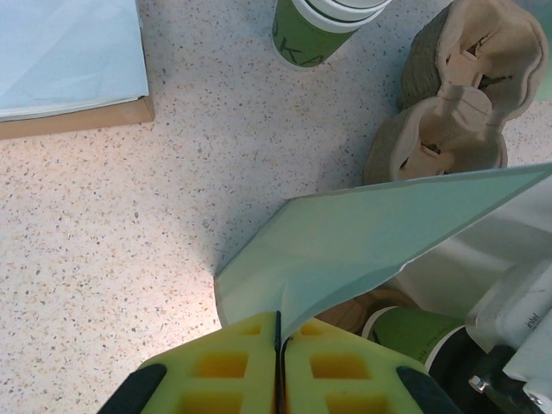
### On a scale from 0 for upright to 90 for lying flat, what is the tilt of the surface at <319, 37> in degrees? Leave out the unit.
8

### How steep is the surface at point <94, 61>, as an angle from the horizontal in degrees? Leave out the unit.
3

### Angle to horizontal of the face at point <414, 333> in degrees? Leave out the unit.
84

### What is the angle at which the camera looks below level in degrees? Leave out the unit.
77

